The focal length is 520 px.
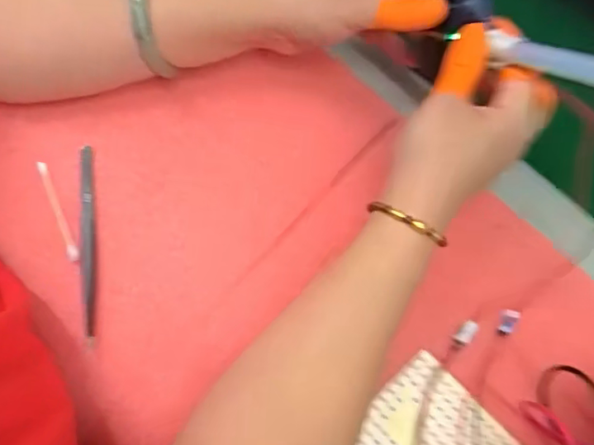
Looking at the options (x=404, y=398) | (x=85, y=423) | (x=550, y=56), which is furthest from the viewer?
(x=404, y=398)

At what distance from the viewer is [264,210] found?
35.6 centimetres

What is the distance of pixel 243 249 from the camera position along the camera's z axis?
349mm

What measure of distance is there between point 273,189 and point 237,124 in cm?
5.4

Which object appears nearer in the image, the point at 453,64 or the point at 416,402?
the point at 453,64

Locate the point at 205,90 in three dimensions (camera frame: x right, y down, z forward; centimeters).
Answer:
(-6.7, -9.5, 36.9)

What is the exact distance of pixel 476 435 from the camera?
341mm

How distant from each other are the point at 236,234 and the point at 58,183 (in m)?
0.125

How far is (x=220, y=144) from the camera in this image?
1.186ft

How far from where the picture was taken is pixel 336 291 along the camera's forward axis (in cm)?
29.1

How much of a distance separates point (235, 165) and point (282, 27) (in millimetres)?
95

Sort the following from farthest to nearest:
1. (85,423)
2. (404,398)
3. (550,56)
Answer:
(404,398) → (85,423) → (550,56)

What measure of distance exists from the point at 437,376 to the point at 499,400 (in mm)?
42

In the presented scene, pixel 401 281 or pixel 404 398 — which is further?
pixel 404 398

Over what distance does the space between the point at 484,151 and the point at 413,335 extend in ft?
0.412

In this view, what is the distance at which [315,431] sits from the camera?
10.04 inches

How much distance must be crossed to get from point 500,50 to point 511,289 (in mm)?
149

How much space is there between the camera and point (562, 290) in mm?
350

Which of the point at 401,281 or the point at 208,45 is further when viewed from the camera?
the point at 208,45

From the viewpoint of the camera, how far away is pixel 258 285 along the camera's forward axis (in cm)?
34.4

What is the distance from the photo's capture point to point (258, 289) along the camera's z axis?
0.343 metres

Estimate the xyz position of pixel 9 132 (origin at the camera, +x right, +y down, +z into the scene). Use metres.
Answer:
(-0.199, -0.062, 0.339)

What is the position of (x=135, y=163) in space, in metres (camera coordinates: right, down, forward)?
(-0.113, -0.041, 0.349)
